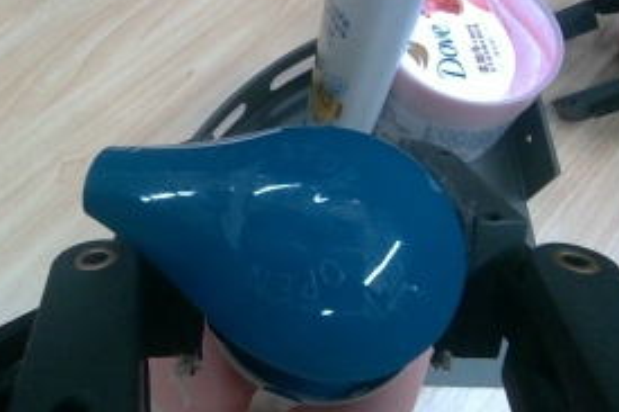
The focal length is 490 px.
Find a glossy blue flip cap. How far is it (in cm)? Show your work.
Pixel: (291, 221)
Edge pixels: (203, 311), (375, 139)
Span in the image = sqrt((375 - 203)**2 + (311 - 139)**2) = 243 px
Actual span ~ 3.8 cm
Distance from the camera = focal length * actual span / span in the image = 490 * 3.8 / 243 = 7.7 cm
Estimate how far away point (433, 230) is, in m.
0.072
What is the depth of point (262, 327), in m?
0.070
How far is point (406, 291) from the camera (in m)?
0.068
